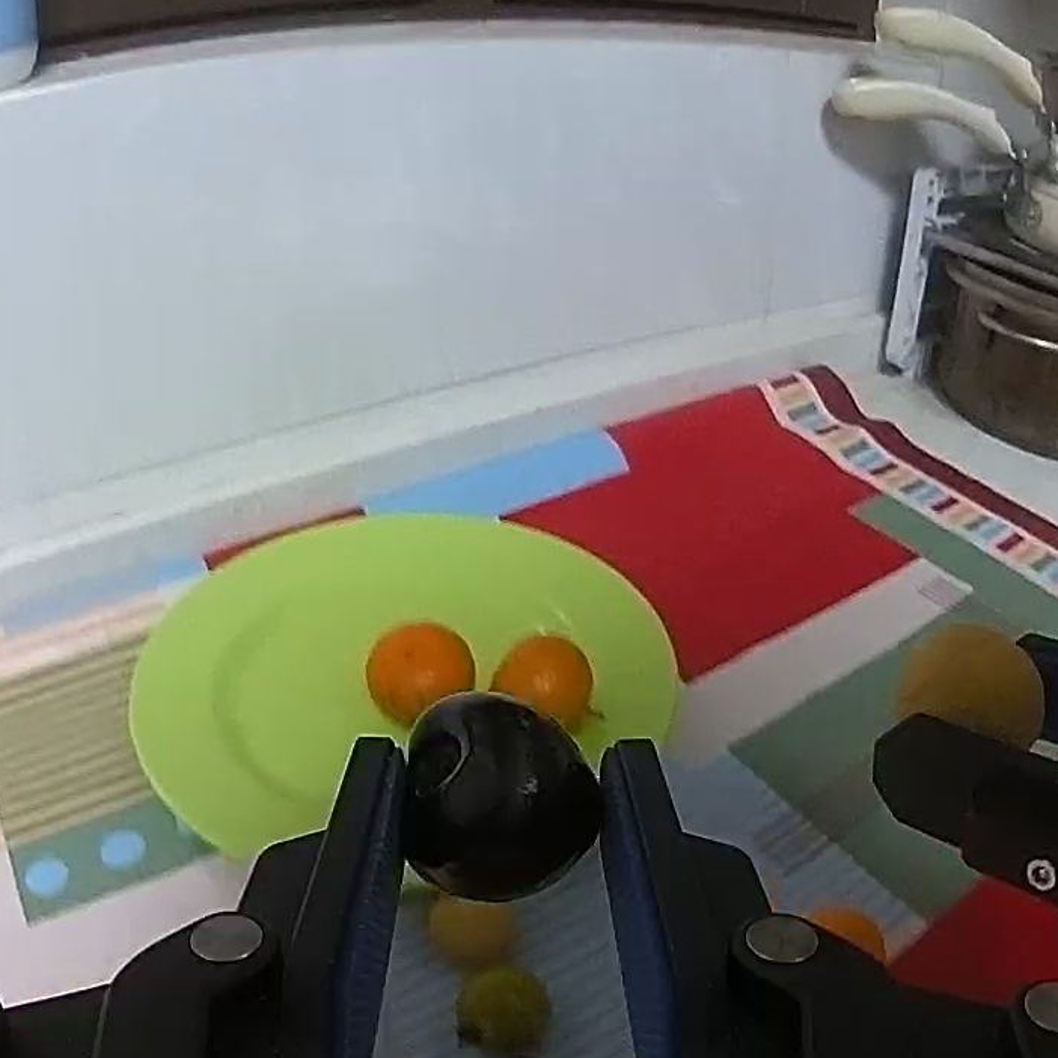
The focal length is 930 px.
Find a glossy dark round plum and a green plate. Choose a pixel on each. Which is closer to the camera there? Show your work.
Glossy dark round plum: pixel (508, 802), depth ≈ 11.1 cm
Green plate: pixel (249, 707), depth ≈ 36.3 cm
Comparison: 11.1 < 36.3
Closer: glossy dark round plum
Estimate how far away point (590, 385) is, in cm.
53.5
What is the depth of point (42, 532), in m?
0.400
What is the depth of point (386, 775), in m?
0.114
